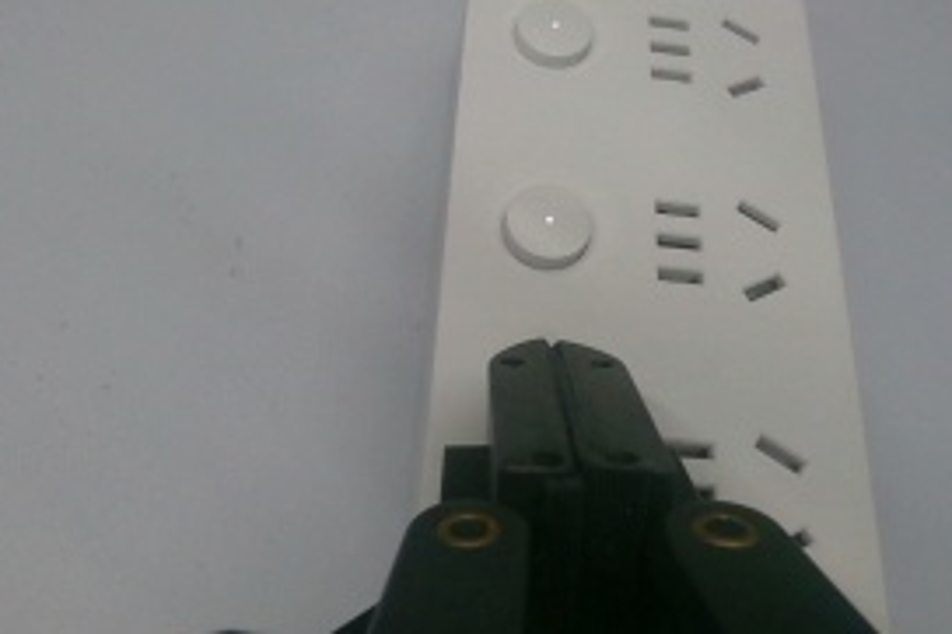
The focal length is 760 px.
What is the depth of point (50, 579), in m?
0.13
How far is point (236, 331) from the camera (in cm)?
14.6
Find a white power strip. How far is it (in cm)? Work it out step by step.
Location: (631, 187)
Edge pixels: (446, 252), (843, 291)
Span in pixels = sqrt((843 - 446)^2 + (291 - 252)^2) = 399 px
True span ≈ 6.5 cm
Depth = focal length * true span / span in pixels = 760 * 6.5 / 399 = 12.4 cm
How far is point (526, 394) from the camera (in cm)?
8.5
